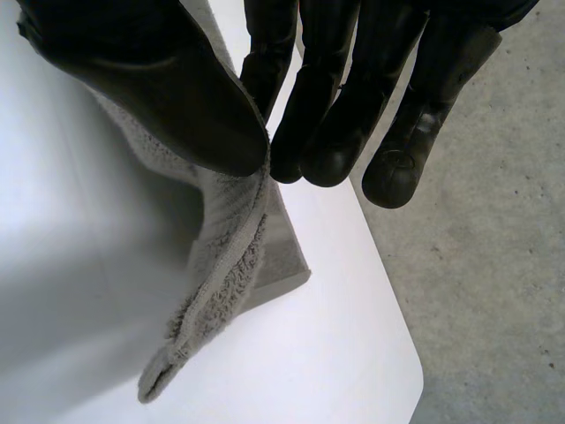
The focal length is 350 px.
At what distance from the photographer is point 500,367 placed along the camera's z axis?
2.012 feet

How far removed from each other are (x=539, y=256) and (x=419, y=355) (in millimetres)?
291

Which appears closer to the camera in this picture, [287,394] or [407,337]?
[287,394]

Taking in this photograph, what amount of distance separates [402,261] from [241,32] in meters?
0.526

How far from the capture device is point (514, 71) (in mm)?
554

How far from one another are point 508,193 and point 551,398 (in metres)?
0.350

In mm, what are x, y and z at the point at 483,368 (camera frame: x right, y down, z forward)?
(373, 292, 630)

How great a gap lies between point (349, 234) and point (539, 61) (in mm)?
408

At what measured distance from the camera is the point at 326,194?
2.125 feet

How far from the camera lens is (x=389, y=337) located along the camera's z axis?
649mm

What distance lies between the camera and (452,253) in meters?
0.640

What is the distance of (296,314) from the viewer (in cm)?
51.7

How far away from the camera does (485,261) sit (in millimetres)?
609

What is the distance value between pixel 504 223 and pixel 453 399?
0.357 m

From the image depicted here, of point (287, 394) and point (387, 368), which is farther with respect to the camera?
point (387, 368)

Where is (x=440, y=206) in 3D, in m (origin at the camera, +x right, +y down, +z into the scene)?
(0.299, -0.005, 0.641)

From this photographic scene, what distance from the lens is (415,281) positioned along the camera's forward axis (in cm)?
68.4

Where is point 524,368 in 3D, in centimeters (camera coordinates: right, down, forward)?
(42.2, 27.5, 59.3)

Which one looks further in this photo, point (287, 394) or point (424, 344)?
point (424, 344)

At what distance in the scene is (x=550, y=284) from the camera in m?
0.559

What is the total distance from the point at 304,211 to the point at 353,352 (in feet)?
0.808
